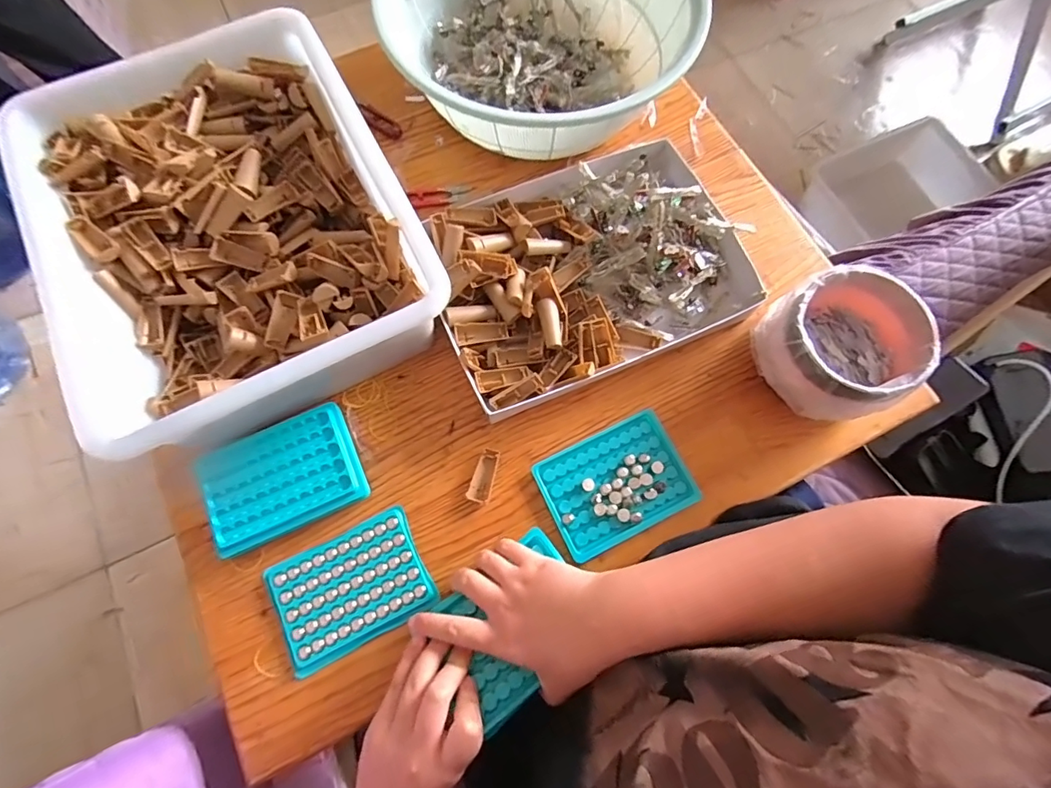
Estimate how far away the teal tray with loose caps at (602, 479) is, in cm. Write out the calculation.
Endpoints: (551, 516), (677, 450)
True span ≈ 13.1 cm
Apparent span = sqrt((677 - 551)^2 + (516 - 450)^2) = 142 px
Focal length ≈ 480 px
Depth = focal length * true span / apparent span = 480 * 13.1 / 142 = 44.3 cm
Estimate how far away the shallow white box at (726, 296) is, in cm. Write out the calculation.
Endpoints: (456, 353), (738, 233)
True span ≈ 30.6 cm
Apparent span = sqrt((738 - 456)^2 + (353 - 233)^2) = 306 px
Depth = focal length * true span / apparent span = 480 * 30.6 / 306 = 48.0 cm
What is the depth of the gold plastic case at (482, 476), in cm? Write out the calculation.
Endpoints: (494, 450), (474, 503)
True span ≈ 5.3 cm
Apparent span = sqrt((494 - 474)^2 + (503 - 450)^2) = 57 px
Depth = focal length * true span / apparent span = 480 * 5.3 / 57 = 44.6 cm
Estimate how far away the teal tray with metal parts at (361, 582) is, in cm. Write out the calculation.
Endpoints: (281, 627), (420, 557)
True span ≈ 13.5 cm
Apparent span = sqrt((420 - 281)^2 + (627 - 557)^2) = 156 px
Depth = focal length * true span / apparent span = 480 * 13.5 / 156 = 41.5 cm
